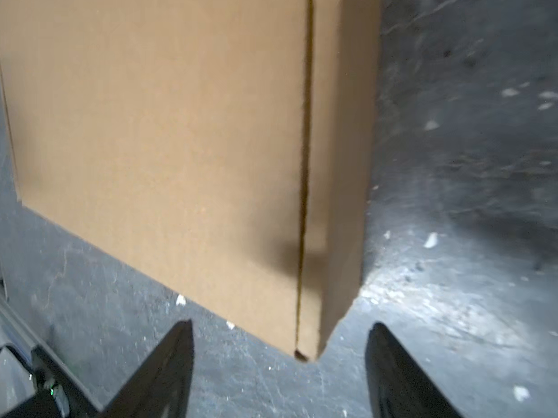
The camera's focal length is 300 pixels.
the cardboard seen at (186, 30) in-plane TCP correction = left 3.5 centimetres, then up 7.8 centimetres
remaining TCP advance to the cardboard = 6.7 centimetres
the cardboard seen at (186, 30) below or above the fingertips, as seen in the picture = above
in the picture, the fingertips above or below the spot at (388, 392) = above
